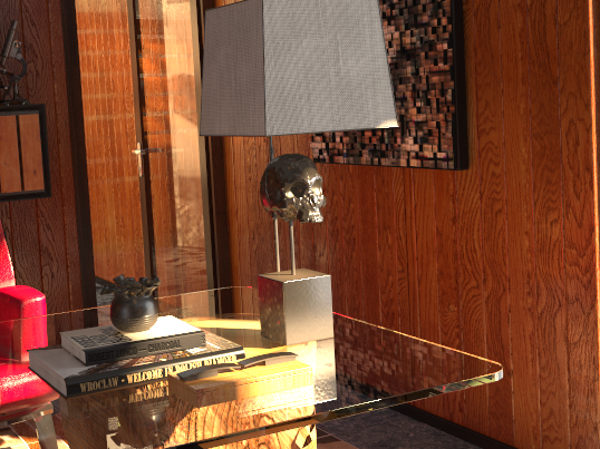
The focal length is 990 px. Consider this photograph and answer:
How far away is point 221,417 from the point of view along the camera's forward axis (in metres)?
1.68

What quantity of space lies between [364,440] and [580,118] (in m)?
1.33

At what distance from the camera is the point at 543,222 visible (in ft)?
9.58

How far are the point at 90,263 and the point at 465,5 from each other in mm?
2197

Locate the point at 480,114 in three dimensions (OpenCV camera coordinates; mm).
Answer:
(564, -347, 3108)

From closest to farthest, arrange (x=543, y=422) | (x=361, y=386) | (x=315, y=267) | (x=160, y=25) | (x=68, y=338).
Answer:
1. (x=361, y=386)
2. (x=68, y=338)
3. (x=543, y=422)
4. (x=315, y=267)
5. (x=160, y=25)

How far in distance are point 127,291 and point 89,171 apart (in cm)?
479

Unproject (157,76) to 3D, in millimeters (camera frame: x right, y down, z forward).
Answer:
(-736, -767, 5070)

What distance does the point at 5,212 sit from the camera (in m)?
4.28

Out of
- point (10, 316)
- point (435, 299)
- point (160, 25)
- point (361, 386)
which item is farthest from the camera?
point (160, 25)

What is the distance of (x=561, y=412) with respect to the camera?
9.67ft

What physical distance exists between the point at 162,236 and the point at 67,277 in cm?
86

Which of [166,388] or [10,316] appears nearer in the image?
[166,388]

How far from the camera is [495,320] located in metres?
3.16

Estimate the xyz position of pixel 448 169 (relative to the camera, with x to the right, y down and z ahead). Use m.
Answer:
(0.48, -0.18, 3.19)

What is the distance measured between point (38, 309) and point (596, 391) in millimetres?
1574

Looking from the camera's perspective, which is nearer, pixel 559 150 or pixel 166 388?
pixel 166 388

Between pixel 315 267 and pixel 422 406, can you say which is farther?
pixel 315 267

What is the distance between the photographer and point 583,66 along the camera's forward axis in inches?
107

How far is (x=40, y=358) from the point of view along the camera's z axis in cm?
198

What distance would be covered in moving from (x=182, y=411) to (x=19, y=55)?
271cm

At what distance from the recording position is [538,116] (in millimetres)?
2888

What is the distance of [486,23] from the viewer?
303 cm
